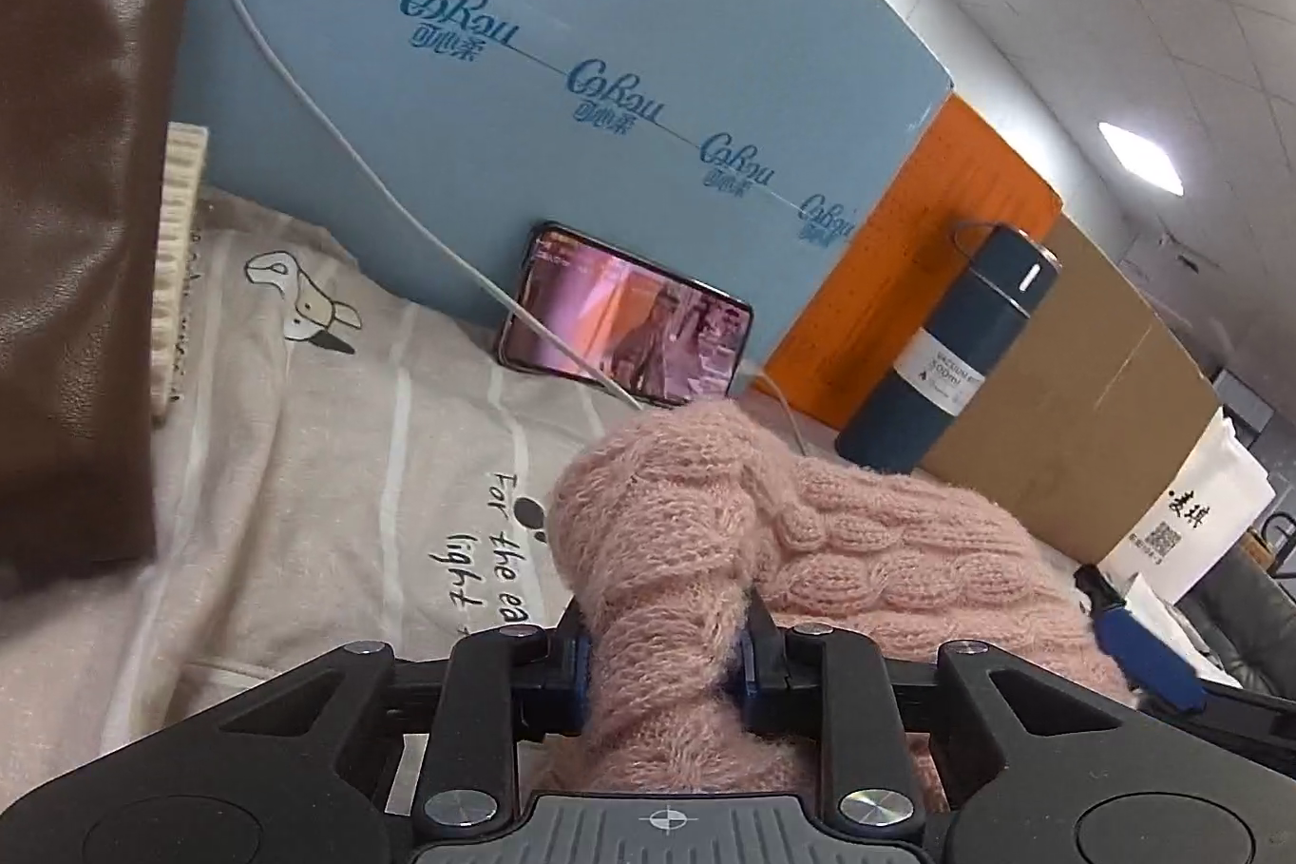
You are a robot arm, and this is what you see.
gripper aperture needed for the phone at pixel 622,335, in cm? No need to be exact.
7 cm

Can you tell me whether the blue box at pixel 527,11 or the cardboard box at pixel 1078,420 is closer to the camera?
the blue box

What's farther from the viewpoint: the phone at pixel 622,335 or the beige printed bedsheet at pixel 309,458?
the phone

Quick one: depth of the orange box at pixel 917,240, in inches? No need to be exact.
21 in

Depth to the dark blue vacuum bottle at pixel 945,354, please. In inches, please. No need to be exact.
20 in

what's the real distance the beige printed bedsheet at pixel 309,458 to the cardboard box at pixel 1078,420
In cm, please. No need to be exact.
73 cm

